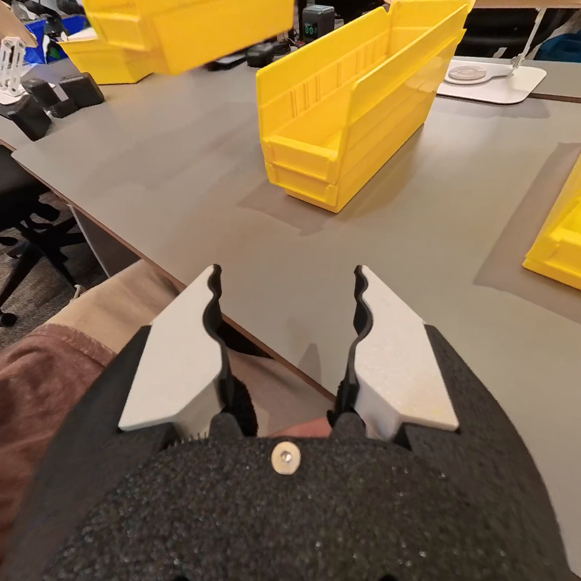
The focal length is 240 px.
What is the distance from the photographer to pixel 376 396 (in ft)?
0.215

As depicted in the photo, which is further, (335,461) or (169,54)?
(169,54)

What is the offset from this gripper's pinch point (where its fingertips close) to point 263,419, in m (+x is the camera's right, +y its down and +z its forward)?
(-0.022, 0.124, 0.054)

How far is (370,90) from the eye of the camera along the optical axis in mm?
210

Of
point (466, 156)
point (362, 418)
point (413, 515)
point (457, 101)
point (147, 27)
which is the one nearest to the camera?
point (413, 515)

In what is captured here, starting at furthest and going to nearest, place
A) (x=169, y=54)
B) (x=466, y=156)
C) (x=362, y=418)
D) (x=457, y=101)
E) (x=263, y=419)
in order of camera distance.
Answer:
(x=457, y=101) → (x=466, y=156) → (x=169, y=54) → (x=263, y=419) → (x=362, y=418)

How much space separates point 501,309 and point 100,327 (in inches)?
18.11

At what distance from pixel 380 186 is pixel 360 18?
8.06 inches

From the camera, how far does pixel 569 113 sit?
36.1cm

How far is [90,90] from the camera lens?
64.1 cm

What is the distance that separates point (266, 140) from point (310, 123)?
3.47 inches

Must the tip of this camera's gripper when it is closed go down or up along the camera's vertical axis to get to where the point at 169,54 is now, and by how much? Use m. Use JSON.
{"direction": "up", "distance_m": 0.252}

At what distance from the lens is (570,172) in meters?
0.290

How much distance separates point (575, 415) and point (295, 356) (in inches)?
7.49

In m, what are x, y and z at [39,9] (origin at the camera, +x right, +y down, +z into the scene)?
(-1.007, -1.125, 0.977)

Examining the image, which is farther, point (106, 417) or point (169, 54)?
point (169, 54)

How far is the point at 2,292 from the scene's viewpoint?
3.501ft

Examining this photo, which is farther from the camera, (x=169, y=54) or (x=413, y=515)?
(x=169, y=54)

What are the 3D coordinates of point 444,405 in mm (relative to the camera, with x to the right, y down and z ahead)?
(40, 30, 63)

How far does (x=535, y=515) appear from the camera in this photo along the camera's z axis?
0.045 metres

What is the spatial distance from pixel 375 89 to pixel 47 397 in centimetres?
46.3

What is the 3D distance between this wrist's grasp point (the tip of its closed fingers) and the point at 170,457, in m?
0.116

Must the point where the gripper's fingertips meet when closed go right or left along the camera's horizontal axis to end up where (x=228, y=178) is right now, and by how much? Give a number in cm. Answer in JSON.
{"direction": "left", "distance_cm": 9.2}

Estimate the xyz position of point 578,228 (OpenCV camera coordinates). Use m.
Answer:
(0.286, -0.061, 0.242)

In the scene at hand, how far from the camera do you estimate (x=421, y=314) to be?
212 millimetres

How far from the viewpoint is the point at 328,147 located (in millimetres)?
351

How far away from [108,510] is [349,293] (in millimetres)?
212
